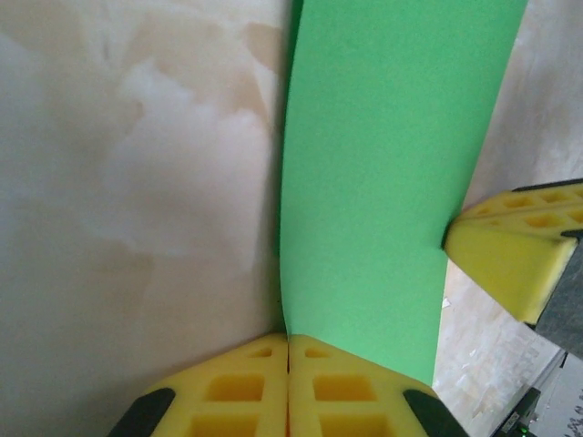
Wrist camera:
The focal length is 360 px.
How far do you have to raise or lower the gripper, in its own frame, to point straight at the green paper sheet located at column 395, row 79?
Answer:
2.5 inches up.
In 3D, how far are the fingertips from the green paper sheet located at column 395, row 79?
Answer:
Approx. 3.0 inches.
